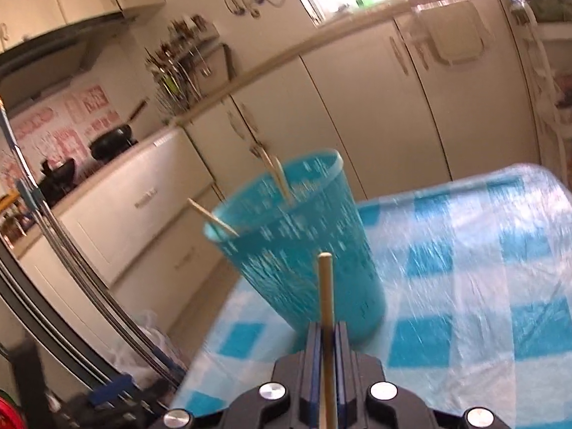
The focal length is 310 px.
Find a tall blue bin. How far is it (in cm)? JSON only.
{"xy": [279, 243], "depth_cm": 21.1}
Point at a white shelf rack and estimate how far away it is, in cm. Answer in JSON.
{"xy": [557, 135], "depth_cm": 65.0}
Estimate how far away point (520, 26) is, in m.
0.550
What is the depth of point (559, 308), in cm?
20.6
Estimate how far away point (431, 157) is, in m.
1.061
